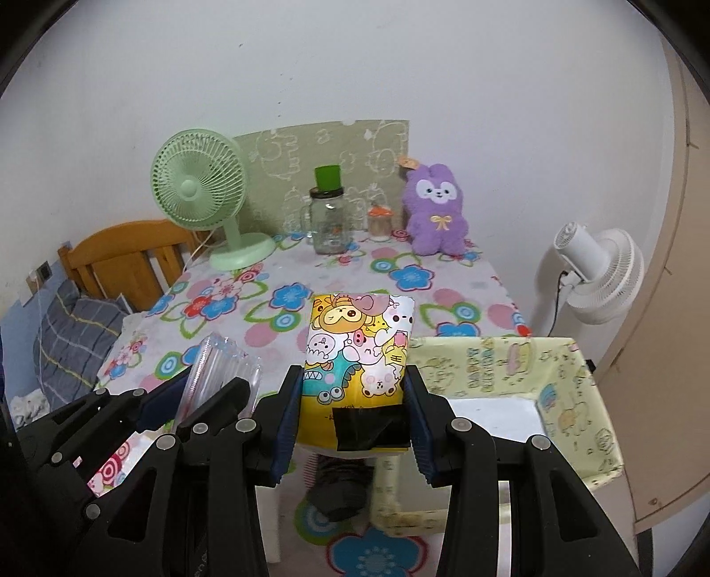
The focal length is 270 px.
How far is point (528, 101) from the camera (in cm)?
43.4
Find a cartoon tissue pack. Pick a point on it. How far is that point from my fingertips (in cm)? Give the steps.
Where the fingertips would meet: pixel (355, 379), depth ≈ 12.9 cm
Cartoon tissue pack: pixel (358, 335), depth ≈ 12.0 cm
Forward = object depth - fingertip depth = 12.0 - 12.9 = -0.9 cm
Right of the fingertips ≈ 0.1 cm
Down from the fingertips ≈ -2.3 cm
Distance = sqrt(forward^2 + right^2 + down^2) = sqrt((-0.9)^2 + 0.1^2 + (-2.3)^2) = 2.5 cm
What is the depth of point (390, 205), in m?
0.659
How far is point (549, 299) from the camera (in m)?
0.791
